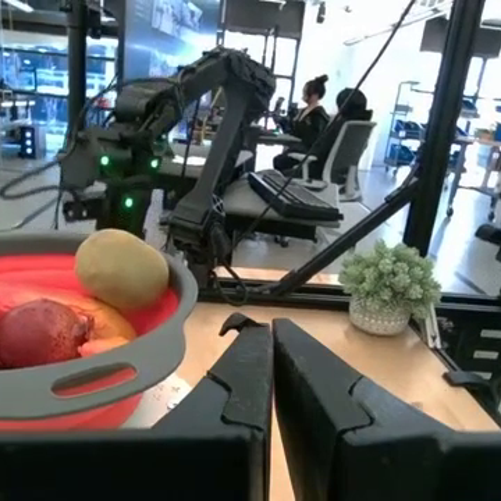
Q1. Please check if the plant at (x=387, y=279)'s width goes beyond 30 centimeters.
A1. nope

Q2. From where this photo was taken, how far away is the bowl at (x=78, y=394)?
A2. 17.9 centimeters

